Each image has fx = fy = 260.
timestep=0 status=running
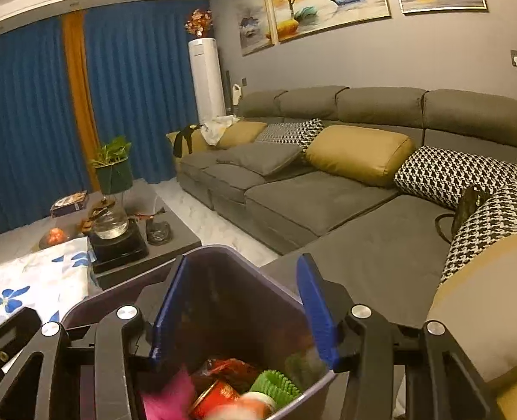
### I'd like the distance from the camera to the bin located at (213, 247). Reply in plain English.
The bin located at (213, 247) sits about 32.2 centimeters away.

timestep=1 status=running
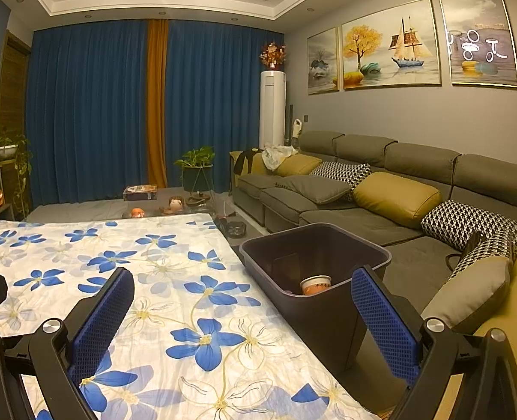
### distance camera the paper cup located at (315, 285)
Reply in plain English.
Maybe 55.4 centimeters.

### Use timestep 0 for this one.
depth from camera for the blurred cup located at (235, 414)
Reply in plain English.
Estimated at 23.5 centimeters.

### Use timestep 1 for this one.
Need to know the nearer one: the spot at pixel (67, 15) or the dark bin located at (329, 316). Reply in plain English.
I'd say the dark bin located at (329, 316).

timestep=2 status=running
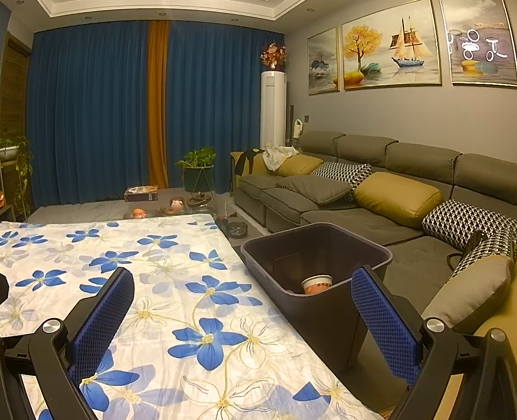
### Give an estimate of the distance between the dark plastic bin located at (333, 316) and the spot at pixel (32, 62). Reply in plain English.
Close to 410.5 centimeters.

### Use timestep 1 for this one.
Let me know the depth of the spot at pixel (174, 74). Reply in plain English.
Roughly 303.0 centimeters from the viewpoint.

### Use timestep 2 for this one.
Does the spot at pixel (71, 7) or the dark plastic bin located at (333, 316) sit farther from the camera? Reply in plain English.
The spot at pixel (71, 7) is more distant.

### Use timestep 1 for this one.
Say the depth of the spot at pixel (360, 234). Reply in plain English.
Approximately 140.5 centimeters.

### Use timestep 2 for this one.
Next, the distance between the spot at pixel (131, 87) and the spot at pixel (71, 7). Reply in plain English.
Roughly 142.7 centimeters in a straight line.

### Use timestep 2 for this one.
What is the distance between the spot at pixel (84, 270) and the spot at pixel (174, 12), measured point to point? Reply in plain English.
About 339.4 centimeters apart.

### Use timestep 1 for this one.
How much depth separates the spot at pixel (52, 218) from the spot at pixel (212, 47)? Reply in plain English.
Around 77.4 centimeters deeper.

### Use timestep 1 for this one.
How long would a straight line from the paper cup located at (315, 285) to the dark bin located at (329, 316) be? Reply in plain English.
I get 15.8 centimeters.

